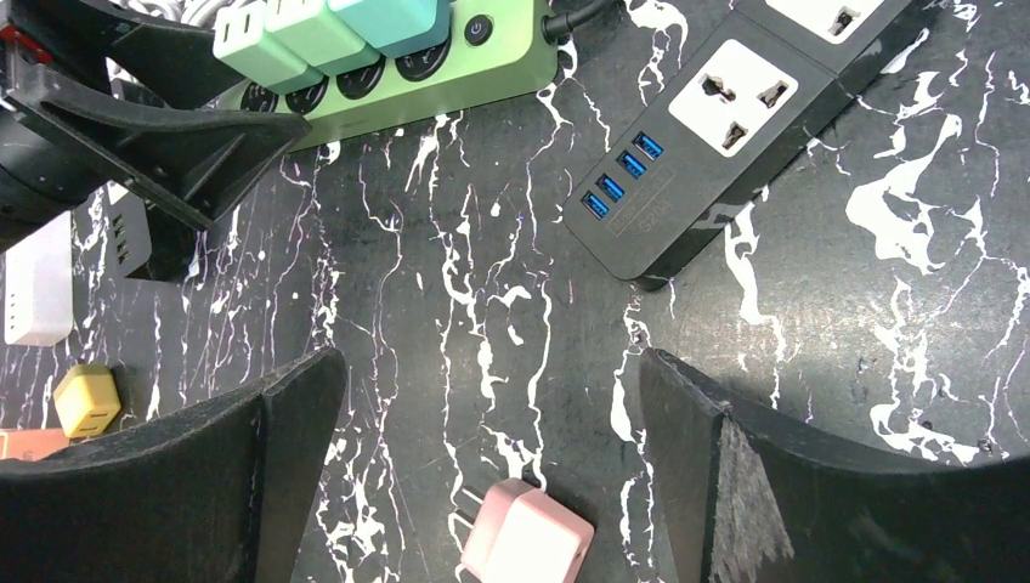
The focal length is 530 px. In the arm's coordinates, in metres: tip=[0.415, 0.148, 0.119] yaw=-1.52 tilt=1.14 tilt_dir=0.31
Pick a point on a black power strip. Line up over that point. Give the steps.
Black power strip: at (759, 90)
Where the gripper would land: (609, 374)
Error right in the picture ≈ 0.075 m
Error up in the picture ≈ 0.098 m
Picture right, in the arm's axes = (cos(yaw), sin(yaw)) = (cos(-1.52), sin(-1.52)) = (0.051, -0.999)
Picture up, in the arm's axes = (-sin(yaw), cos(yaw)) = (0.999, 0.051)
Move = error right * picture right + error up * picture up = 0.075 * (0.051, -0.999) + 0.098 * (0.999, 0.051) = (0.102, -0.070) m
New position = tip + move = (0.415, 0.148) + (0.102, -0.070) = (0.517, 0.078) m
Length of the move = sqrt(0.102^2 + (-0.070)^2) = 0.124 m
Lined up already (within 0.02 m)? 0.124 >= 0.02, so no
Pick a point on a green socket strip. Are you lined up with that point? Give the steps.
Green socket strip: at (494, 61)
Where the gripper would land: (609, 374)
Error right in the picture ≈ -0.039 m
Error up in the picture ≈ 0.153 m
Picture right, in the arm's axes = (cos(yaw), sin(yaw)) = (cos(-1.52), sin(-1.52)) = (0.051, -0.999)
Picture up, in the arm's axes = (-sin(yaw), cos(yaw)) = (0.999, 0.051)
Move = error right * picture right + error up * picture up = -0.039 * (0.051, -0.999) + 0.153 * (0.999, 0.051) = (0.151, 0.047) m
New position = tip + move = (0.415, 0.148) + (0.151, 0.047) = (0.566, 0.195) m
Length of the move = sqrt(0.151^2 + 0.047^2) = 0.158 m
Lined up (within 0.02 m)? 0.158 >= 0.02, so no
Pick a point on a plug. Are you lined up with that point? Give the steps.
Plug: at (248, 49)
Where the gripper would land: (609, 374)
Error right in the picture ≈ -0.163 m
Error up in the picture ≈ 0.174 m
Picture right, in the arm's axes = (cos(yaw), sin(yaw)) = (cos(-1.52), sin(-1.52)) = (0.051, -0.999)
Picture up, in the arm's axes = (-sin(yaw), cos(yaw)) = (0.999, 0.051)
Move = error right * picture right + error up * picture up = -0.163 * (0.051, -0.999) + 0.174 * (0.999, 0.051) = (0.166, 0.172) m
New position = tip + move = (0.415, 0.148) + (0.166, 0.172) = (0.581, 0.320) m
Length of the move = sqrt(0.166^2 + 0.172^2) = 0.239 m
Lined up (within 0.02 m)? 0.239 >= 0.02, so no
